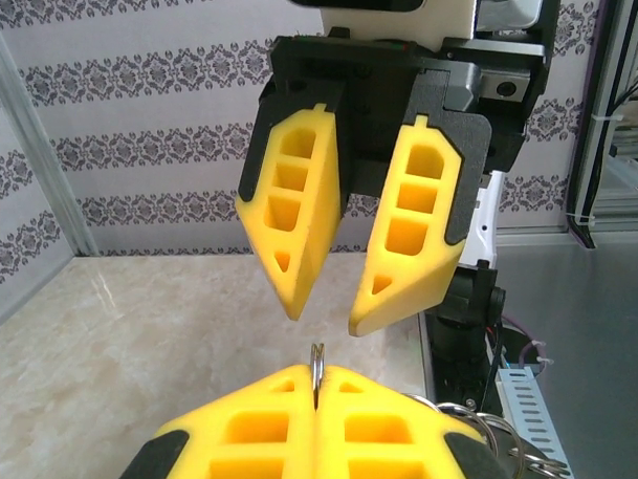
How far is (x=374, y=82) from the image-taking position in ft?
0.460

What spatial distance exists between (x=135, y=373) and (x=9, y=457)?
159 mm

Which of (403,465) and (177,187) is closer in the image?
(403,465)

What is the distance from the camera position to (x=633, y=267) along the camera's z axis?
649mm

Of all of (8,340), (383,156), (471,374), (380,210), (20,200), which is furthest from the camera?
(20,200)

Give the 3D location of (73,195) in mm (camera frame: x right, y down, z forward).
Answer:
(-535, -96, 884)

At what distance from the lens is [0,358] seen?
62.6cm

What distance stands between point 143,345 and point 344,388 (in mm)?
615

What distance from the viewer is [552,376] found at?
0.495m

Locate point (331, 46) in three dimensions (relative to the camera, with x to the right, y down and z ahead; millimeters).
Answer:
(4, -66, 140)

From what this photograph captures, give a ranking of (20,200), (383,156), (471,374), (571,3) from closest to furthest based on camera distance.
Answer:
1. (383,156)
2. (471,374)
3. (571,3)
4. (20,200)

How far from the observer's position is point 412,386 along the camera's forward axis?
0.507 m

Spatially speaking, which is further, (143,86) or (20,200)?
(20,200)

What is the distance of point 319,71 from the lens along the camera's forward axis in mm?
144

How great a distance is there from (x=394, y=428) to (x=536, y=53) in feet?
0.404

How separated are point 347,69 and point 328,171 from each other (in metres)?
0.037

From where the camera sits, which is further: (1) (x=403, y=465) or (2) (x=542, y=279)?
(2) (x=542, y=279)

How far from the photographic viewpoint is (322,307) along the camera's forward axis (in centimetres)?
65.2

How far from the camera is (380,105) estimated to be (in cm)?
14.7

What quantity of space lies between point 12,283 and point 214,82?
544mm

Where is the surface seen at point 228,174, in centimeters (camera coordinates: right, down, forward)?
(-17.6, -12.7, 80.4)

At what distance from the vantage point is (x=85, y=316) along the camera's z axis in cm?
69.6

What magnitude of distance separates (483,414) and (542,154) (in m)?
0.466
